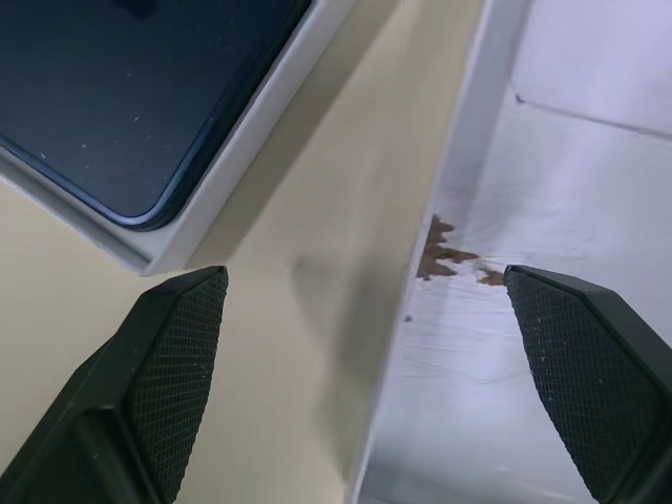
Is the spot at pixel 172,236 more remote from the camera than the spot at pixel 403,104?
no

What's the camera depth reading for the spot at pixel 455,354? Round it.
13 centimetres

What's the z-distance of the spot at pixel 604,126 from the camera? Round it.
13 centimetres

